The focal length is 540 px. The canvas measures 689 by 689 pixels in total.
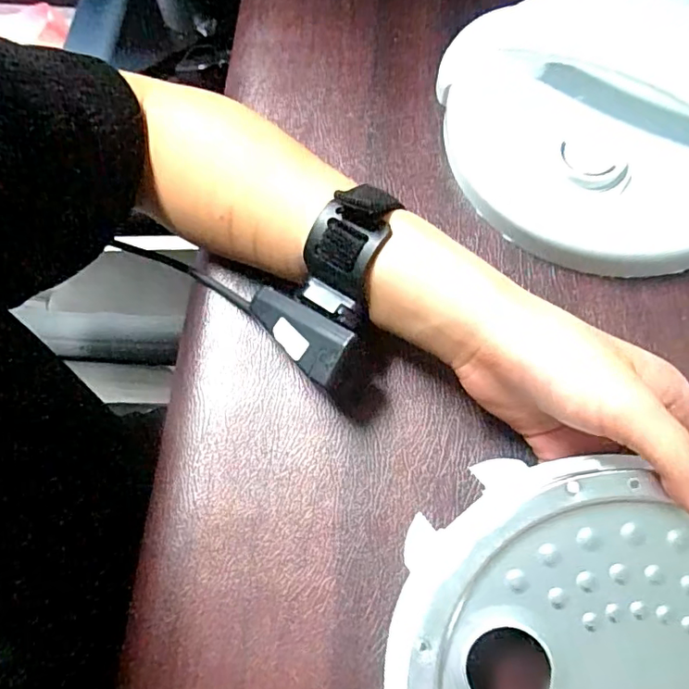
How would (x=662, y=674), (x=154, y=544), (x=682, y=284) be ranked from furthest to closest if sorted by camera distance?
(x=682, y=284)
(x=154, y=544)
(x=662, y=674)

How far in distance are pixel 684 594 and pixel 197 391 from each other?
25.0 centimetres

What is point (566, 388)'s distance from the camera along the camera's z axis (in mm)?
215

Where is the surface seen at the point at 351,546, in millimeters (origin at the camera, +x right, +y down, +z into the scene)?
(3, 105, 279)

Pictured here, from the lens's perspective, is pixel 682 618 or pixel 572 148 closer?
pixel 682 618

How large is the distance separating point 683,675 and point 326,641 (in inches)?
6.02

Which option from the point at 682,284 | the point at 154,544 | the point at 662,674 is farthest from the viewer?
the point at 682,284

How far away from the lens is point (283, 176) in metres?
0.284

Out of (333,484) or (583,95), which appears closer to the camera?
(333,484)

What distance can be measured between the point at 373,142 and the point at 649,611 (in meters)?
0.302

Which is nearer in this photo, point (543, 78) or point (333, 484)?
point (333, 484)

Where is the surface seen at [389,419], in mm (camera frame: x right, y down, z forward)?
(25, 42, 302)

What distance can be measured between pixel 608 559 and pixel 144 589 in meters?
0.222

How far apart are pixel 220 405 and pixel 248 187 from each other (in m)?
0.119

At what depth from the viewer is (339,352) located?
0.852 ft

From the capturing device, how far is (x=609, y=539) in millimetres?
223

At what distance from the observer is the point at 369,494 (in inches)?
11.31

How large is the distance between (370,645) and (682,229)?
0.280 metres

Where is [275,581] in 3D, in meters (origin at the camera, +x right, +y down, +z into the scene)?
(-0.035, 0.121, 0.275)

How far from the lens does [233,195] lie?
284 mm

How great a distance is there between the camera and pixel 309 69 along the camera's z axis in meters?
0.388

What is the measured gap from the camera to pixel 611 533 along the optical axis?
0.735 ft

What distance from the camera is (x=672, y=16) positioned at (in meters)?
0.355
